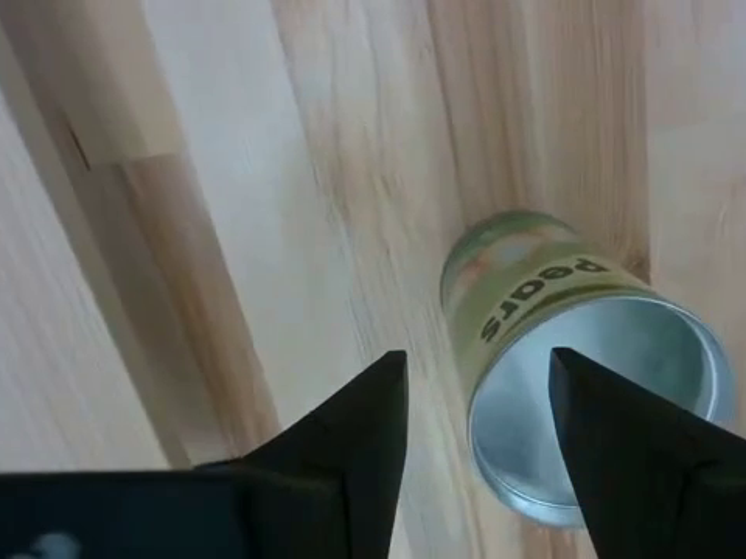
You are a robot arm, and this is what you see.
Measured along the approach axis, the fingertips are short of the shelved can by 2.1 centimeters.
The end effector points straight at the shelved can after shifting 1.7 centimeters to the right and 1.0 centimeters up.
